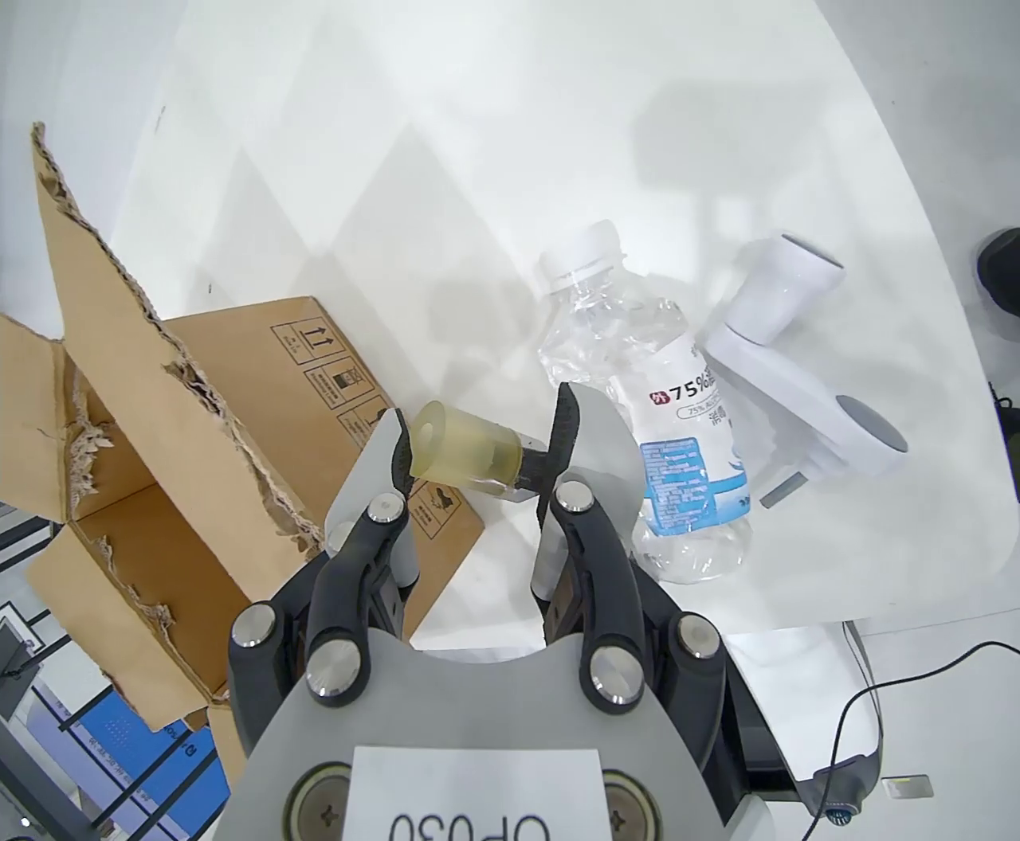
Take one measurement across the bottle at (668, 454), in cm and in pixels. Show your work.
Real span: about 17.2 cm
Edge pixels: (566, 241), (725, 573)
Span in the image = sqrt((725 - 566)^2 + (573 - 241)^2) = 368 px
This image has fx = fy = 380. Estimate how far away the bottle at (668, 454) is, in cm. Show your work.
Depth = focal length * real span / span in the image = 380 * 17.2 / 368 = 17.8 cm
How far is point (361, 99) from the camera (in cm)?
22.1
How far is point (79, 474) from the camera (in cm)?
27.3
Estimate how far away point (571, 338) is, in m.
0.191
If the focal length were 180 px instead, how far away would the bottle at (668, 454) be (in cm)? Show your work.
Depth = focal length * real span / span in the image = 180 * 17.2 / 368 = 8.4 cm
